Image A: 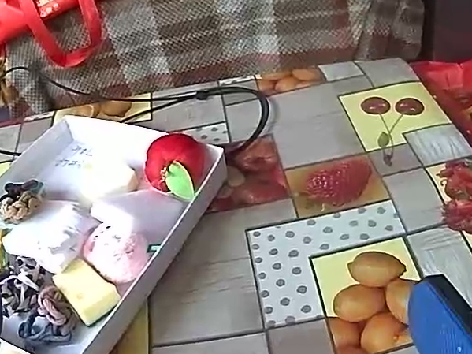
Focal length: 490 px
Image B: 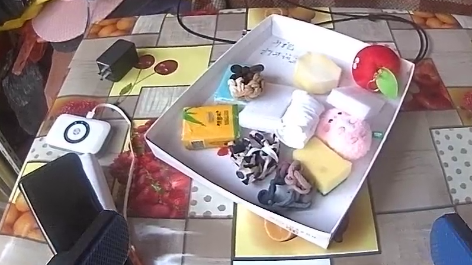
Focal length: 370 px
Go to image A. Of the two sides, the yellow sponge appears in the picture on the left.
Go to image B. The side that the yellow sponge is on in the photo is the right.
